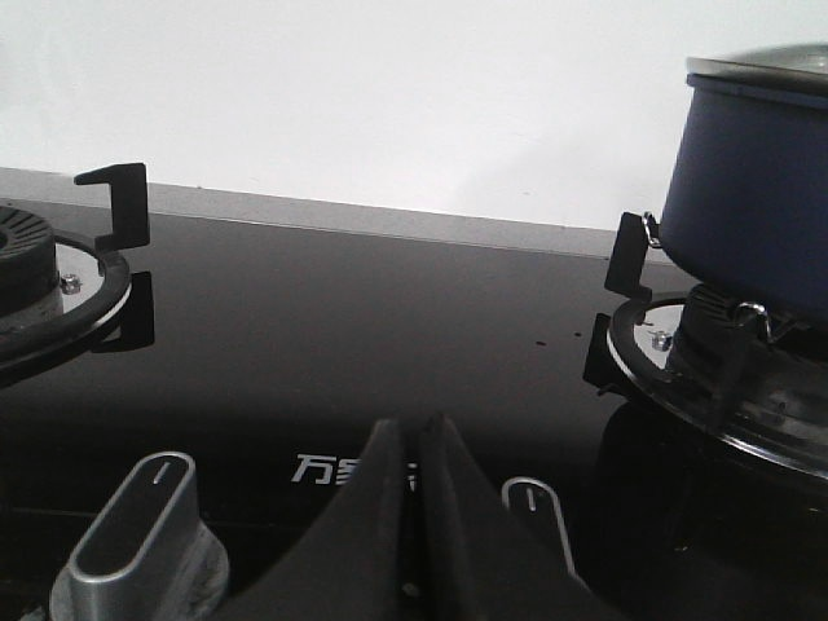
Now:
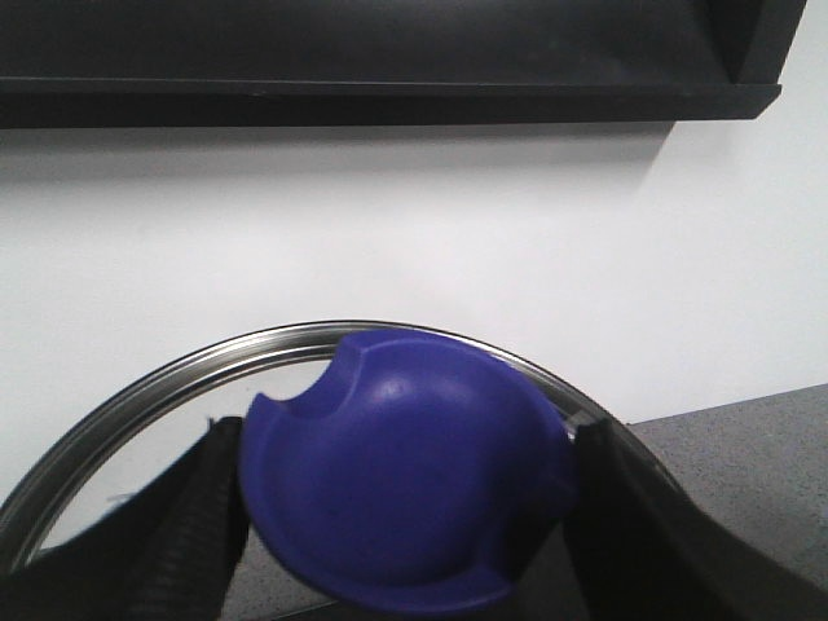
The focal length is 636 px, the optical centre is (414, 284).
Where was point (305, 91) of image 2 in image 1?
out of view
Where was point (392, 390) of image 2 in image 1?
out of view
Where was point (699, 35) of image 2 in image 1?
out of view
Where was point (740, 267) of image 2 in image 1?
out of view
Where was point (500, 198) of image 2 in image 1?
out of view
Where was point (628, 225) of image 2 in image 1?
out of view
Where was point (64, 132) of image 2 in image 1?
out of view
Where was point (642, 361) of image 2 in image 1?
out of view
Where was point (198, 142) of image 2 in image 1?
out of view
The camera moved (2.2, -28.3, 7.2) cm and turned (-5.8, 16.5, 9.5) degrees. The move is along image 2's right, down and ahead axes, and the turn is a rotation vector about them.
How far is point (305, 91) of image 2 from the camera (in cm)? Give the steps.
Match in image 1: out of view, so can't triangulate
Estimated depth ≈ 29.4 cm
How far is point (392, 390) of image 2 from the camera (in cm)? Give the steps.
Match in image 1: out of view, so can't triangulate
Estimated depth ≈ 12.5 cm
